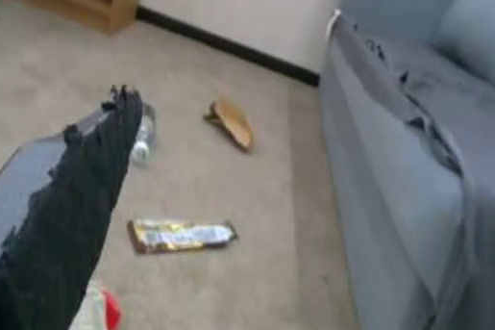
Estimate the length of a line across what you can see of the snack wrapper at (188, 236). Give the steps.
Actual size ≈ 19.7 cm
Endpoints: (131, 236), (236, 236)
Size in the image = 236 - 131 = 105 px
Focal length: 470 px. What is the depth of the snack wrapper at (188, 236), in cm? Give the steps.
Depth = focal length * actual size / size in the image = 470 * 19.7 / 105 = 88.2 cm
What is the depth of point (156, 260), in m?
0.790
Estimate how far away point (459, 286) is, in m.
0.540
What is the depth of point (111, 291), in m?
0.700
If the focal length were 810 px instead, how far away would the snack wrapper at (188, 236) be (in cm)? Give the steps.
Depth = focal length * actual size / size in the image = 810 * 19.7 / 105 = 152.0 cm
